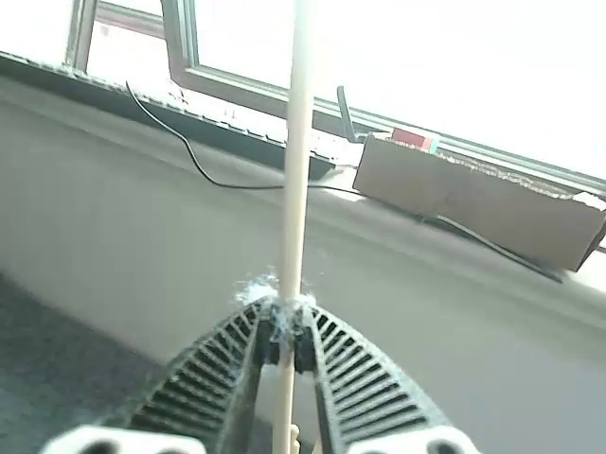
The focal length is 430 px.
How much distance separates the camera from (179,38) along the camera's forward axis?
786mm

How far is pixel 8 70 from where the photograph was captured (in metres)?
0.455

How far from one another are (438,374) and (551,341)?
0.098 metres

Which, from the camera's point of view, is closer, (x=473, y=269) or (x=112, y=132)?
(x=473, y=269)

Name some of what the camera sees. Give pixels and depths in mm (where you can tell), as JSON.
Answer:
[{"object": "little white fluff", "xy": [260, 288]}, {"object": "window", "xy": [426, 57]}, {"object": "cardboard box", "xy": [473, 194], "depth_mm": 326}]

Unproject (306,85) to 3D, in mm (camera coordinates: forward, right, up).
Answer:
(108, -2, 36)

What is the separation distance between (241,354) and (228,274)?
0.350 metres

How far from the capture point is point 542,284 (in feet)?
1.036

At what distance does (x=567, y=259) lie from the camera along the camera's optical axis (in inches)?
12.11

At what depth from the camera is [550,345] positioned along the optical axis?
349mm

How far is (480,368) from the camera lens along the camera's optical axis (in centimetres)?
37.4

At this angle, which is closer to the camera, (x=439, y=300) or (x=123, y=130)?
(x=439, y=300)

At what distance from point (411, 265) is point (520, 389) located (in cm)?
13.9

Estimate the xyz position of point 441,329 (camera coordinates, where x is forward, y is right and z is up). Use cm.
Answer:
(37.9, 11.3, -9.1)

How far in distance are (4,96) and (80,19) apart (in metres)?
0.216

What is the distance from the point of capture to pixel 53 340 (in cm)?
49.4

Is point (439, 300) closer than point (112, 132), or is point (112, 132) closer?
point (439, 300)

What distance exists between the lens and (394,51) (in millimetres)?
694
